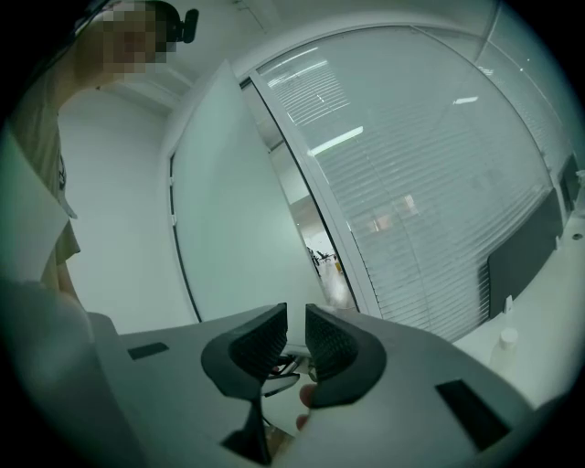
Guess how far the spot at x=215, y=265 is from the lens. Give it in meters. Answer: 0.542 meters.
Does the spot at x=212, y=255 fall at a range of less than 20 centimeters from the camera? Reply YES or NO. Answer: NO.
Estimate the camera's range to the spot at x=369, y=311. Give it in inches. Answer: 12.7 inches.
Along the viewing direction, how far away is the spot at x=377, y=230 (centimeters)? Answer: 32.9 centimeters.
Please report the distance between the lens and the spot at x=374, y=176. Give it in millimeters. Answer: 329 millimeters.
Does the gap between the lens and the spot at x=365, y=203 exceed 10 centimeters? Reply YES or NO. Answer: YES.
